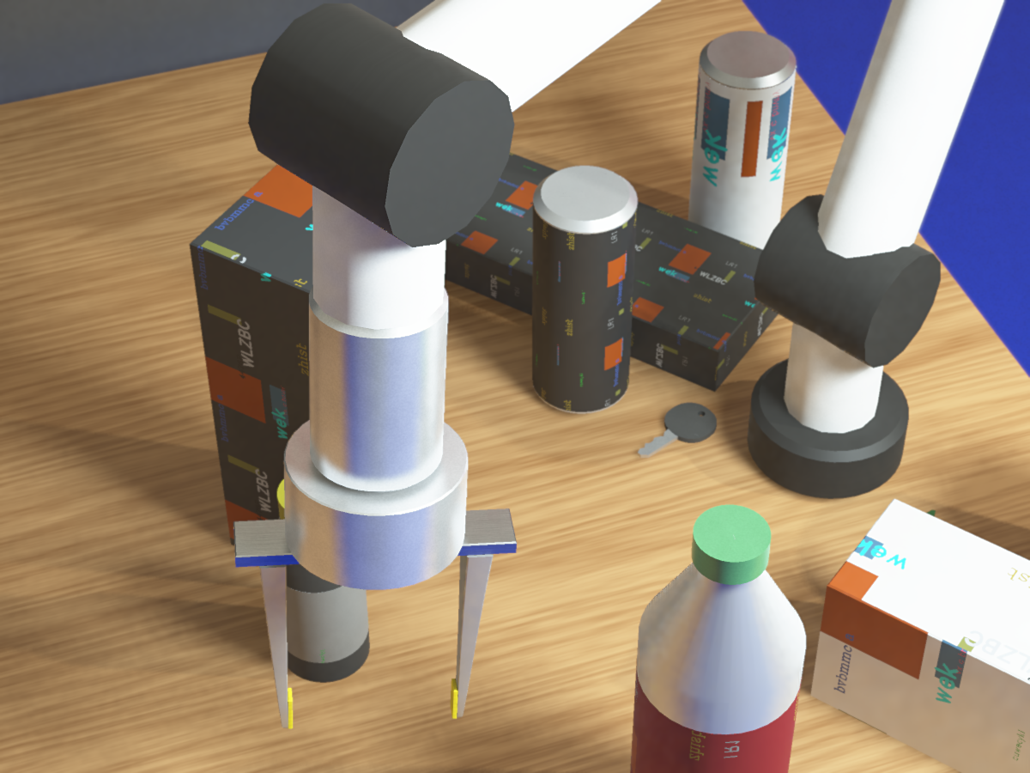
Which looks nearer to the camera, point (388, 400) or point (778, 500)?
point (388, 400)

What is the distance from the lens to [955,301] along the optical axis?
4.034 ft

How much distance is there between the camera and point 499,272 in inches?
47.75

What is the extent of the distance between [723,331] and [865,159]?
6.95 inches

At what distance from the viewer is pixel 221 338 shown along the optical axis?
988 mm

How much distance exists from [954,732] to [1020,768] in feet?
0.11

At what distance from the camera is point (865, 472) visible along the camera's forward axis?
110.3 cm

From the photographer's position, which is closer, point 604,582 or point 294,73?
point 294,73

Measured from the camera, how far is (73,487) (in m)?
1.12

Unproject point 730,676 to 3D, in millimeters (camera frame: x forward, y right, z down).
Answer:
(840, 84, 113)

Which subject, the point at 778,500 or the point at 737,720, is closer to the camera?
the point at 737,720

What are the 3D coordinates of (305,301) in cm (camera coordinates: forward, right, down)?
(93.8, -9.2, -3.7)

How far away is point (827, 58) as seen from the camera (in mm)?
2761

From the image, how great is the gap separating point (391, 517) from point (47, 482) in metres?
0.38

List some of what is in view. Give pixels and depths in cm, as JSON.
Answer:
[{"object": "bottle", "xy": [718, 658], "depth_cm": 83.8}]

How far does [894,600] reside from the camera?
960 millimetres

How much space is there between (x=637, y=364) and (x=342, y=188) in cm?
48.5

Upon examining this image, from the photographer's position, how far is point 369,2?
57.89 inches
